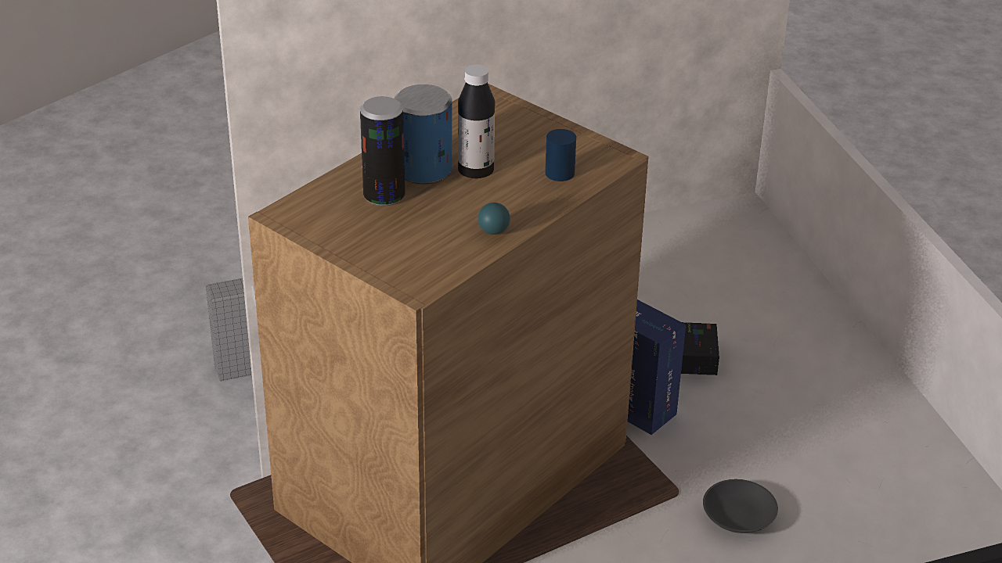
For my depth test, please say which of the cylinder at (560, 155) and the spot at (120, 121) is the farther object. The spot at (120, 121)
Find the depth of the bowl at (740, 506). About 2.45 metres
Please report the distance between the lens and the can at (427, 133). About 2.14 metres
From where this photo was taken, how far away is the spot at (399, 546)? About 2.25 metres
